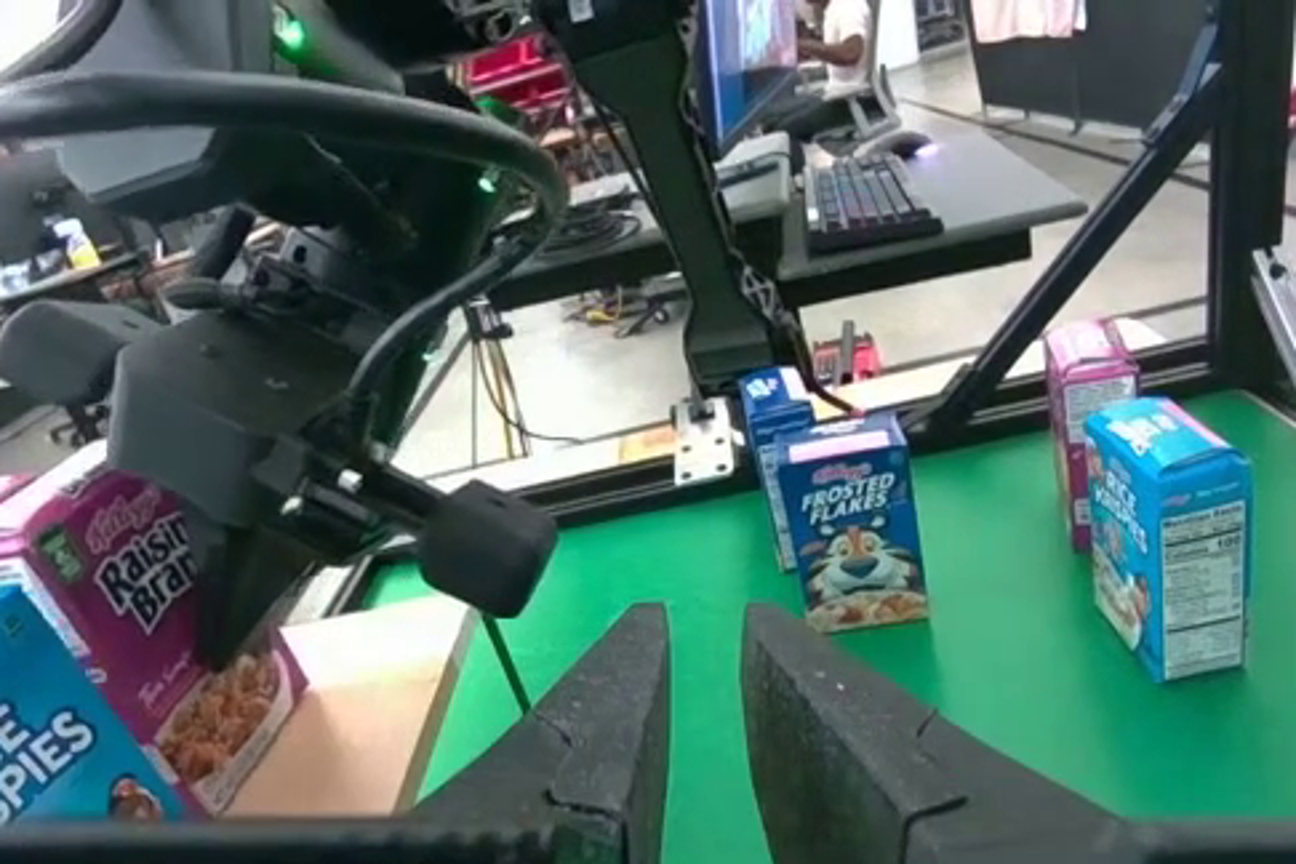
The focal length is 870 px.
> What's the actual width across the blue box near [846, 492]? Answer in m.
around 0.071 metres
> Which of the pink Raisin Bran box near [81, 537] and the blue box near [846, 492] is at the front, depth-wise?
the pink Raisin Bran box
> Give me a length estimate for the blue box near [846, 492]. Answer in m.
around 0.126 metres
